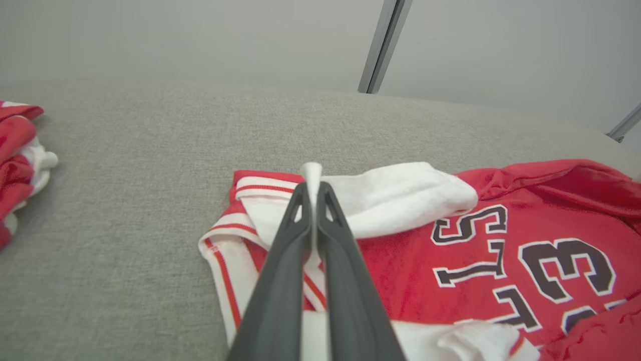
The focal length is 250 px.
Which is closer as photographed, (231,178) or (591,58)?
(231,178)

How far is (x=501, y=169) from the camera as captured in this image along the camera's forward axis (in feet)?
0.705

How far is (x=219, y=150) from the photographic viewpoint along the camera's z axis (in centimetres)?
21.2

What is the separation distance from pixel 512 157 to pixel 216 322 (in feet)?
1.109

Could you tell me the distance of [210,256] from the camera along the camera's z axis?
141 mm

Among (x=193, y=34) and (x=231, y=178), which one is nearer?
(x=231, y=178)

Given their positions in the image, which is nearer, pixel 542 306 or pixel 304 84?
pixel 542 306

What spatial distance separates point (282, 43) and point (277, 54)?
2.9 centimetres

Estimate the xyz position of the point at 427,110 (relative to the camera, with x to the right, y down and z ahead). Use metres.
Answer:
(0.155, -0.092, 0.354)

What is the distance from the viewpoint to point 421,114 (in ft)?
1.110

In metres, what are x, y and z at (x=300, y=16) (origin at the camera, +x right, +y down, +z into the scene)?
(-0.044, -0.342, 0.528)

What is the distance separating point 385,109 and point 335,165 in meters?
0.157

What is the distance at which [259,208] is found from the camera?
0.503 feet

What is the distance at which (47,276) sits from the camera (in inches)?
4.81

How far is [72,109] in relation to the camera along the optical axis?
230 mm

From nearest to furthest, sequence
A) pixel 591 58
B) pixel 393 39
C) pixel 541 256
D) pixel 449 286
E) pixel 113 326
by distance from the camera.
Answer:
pixel 113 326
pixel 449 286
pixel 541 256
pixel 393 39
pixel 591 58

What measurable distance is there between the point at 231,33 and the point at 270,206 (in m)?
0.527

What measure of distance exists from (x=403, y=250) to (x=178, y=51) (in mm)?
623

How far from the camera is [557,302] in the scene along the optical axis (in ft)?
0.518

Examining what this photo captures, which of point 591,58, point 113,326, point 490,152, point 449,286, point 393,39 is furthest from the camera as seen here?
point 591,58

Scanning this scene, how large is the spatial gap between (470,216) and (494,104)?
0.769 metres

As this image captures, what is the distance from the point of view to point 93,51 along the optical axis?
512 mm

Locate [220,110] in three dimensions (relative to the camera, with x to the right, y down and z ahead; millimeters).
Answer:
(-108, -69, 265)
